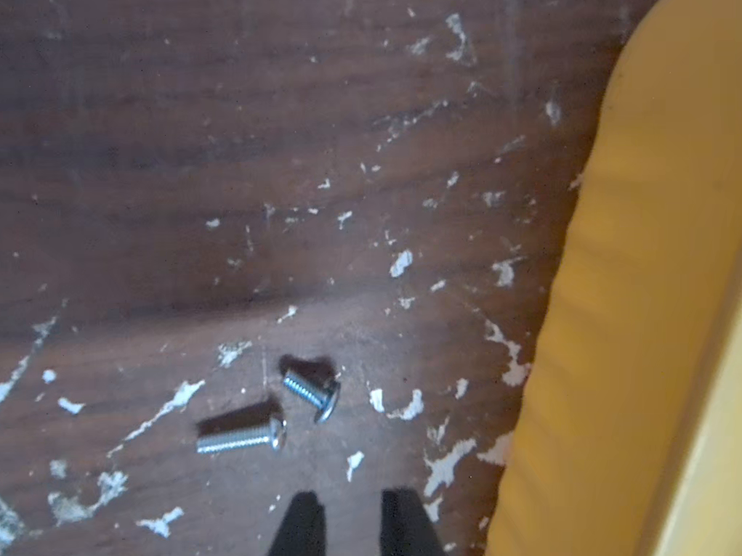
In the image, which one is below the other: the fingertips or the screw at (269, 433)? The fingertips appear below the screw at (269, 433) in the image.
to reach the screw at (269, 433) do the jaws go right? no
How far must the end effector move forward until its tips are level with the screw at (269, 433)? Still 3.7 centimetres.
